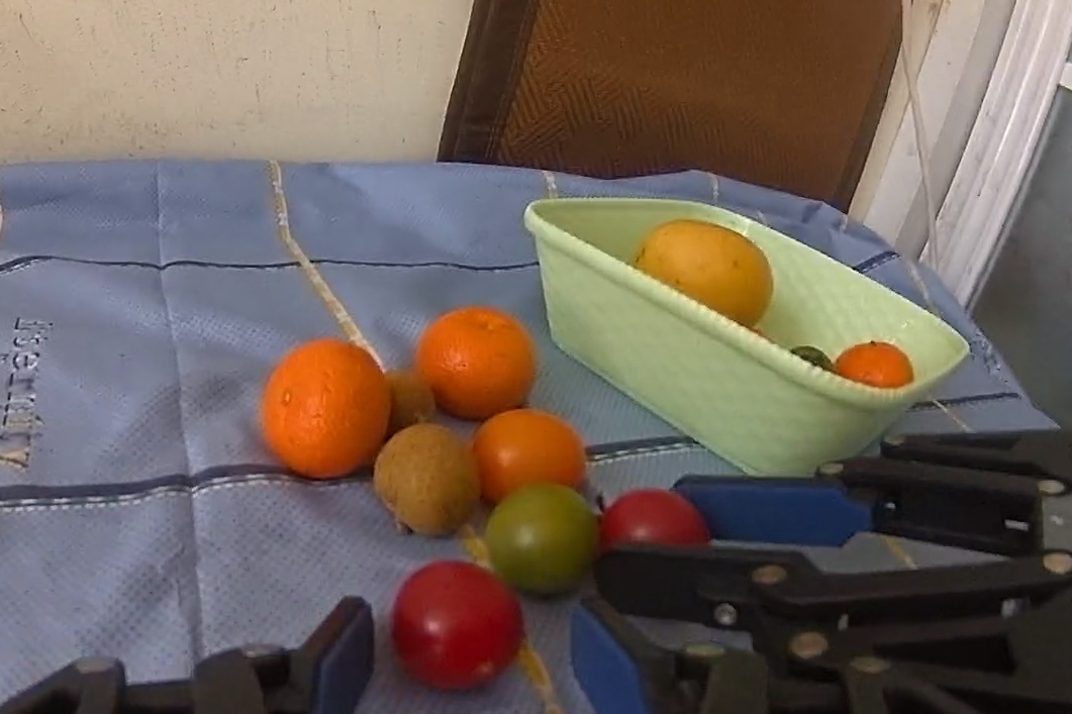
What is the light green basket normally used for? Holding or storing small items
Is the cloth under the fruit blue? Yes, the cloth under the fruit is blue.
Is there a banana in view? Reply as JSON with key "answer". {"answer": "no"}
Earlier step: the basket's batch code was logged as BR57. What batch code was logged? The logged batch code was BR57.
